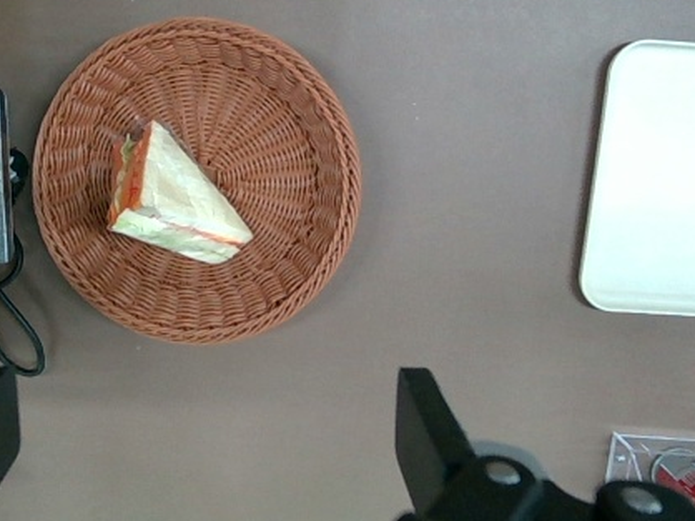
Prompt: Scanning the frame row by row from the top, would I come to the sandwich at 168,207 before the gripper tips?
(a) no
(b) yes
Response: b

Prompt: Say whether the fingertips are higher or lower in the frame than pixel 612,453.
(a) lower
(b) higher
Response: b

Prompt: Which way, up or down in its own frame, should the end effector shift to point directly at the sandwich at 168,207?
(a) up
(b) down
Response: b

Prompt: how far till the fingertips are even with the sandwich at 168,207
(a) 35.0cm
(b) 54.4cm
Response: a

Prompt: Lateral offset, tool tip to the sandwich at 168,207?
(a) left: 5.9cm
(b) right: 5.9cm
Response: a

